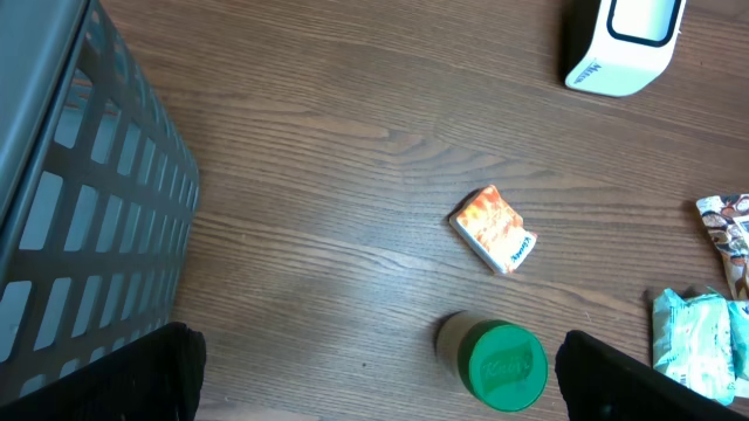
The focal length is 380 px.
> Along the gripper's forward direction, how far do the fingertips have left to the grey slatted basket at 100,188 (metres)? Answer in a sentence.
In the pointing direction, the distance still to close between the jaws and the grey slatted basket at 100,188 is 0.076 metres.
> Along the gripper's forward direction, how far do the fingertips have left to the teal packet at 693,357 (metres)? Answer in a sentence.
In the pointing direction, the distance still to close between the jaws and the teal packet at 693,357 is 0.208 metres.
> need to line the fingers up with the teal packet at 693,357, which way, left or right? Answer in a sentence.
In the photo, the teal packet at 693,357 is found to the right of the gripper.
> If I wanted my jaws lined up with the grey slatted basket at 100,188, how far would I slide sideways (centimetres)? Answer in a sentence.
To line the gripper up with the grey slatted basket at 100,188, it needs to move 11.5 centimetres to the left.
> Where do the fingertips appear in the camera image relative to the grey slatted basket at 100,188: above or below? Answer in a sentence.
The fingertips appear below the grey slatted basket at 100,188 in the camera image.
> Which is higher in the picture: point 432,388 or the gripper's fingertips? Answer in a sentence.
In the picture, the gripper's fingertips appear higher than point 432,388.
